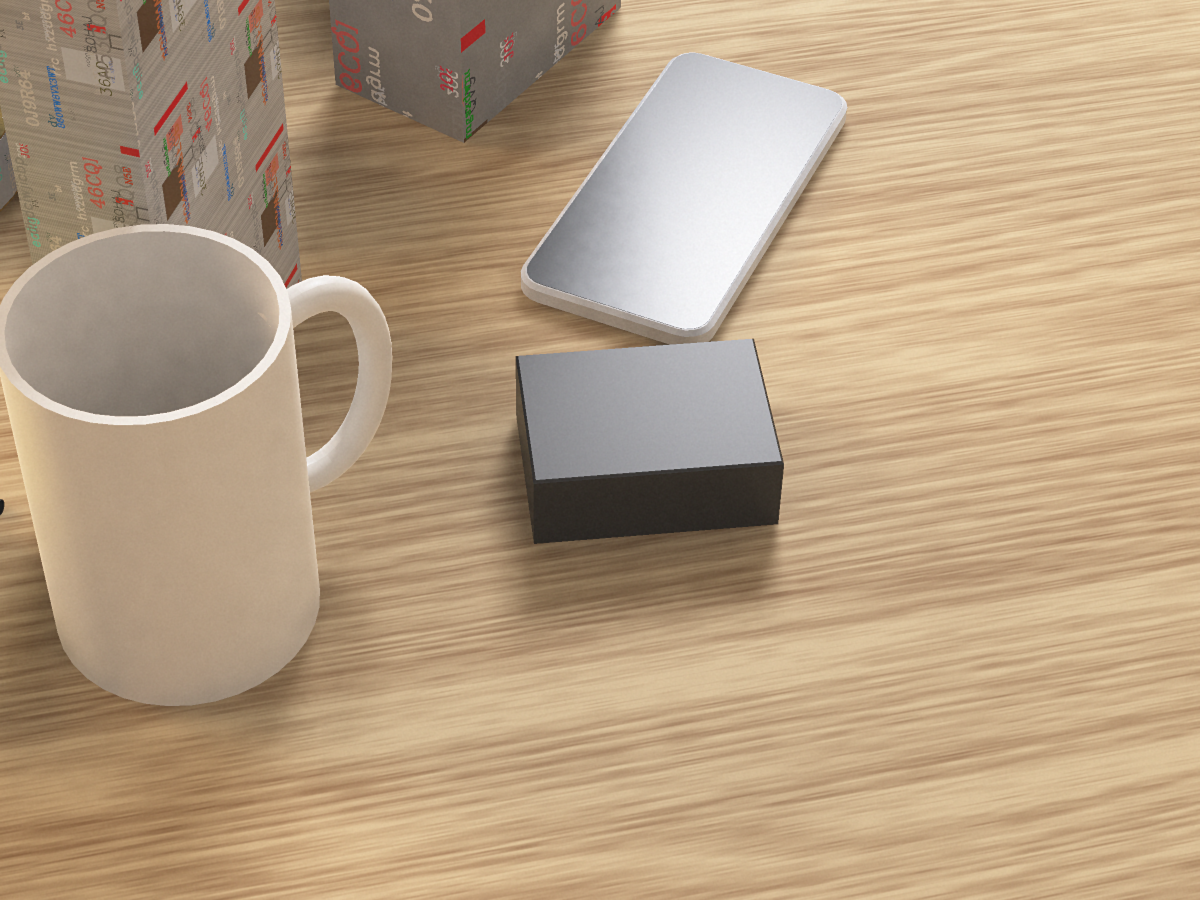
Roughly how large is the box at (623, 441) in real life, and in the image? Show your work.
True size: about 7.7 cm
Edges: (521, 450), (775, 429)
Size in pixels = sqrt((775 - 521)^2 + (450 - 429)^2) = 255 px
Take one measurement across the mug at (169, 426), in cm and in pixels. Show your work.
True size: about 13.6 cm
Edges: (87, 678), (231, 238)
Size in pixels = sqrt((231 - 87)^2 + (678 - 238)^2) = 463 px
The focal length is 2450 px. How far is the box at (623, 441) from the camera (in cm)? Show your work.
Distance = focal length * true size / size in pixels = 2450 * 7.7 / 255 = 74.0 cm
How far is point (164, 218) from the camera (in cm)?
68.6
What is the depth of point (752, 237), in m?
0.831
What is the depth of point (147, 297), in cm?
68.5
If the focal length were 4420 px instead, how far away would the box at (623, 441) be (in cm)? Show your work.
Distance = focal length * true size / size in pixels = 4420 * 7.7 / 255 = 133.5 cm
